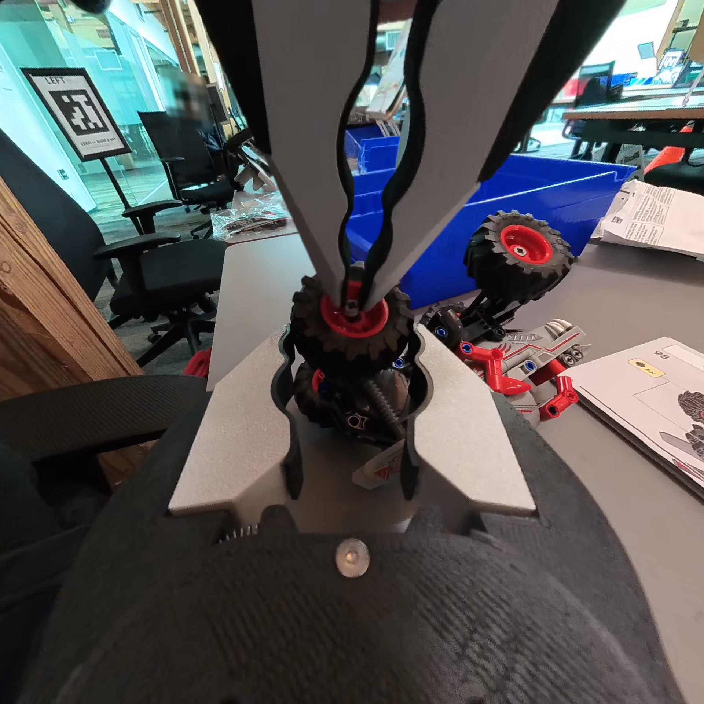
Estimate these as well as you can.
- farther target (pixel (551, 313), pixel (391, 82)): pixel (391, 82)
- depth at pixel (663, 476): 171 mm
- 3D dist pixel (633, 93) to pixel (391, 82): 4245 mm
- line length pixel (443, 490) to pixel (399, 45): 1491 mm
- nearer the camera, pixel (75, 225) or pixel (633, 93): pixel (75, 225)
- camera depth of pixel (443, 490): 66 mm
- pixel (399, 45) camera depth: 1045 mm
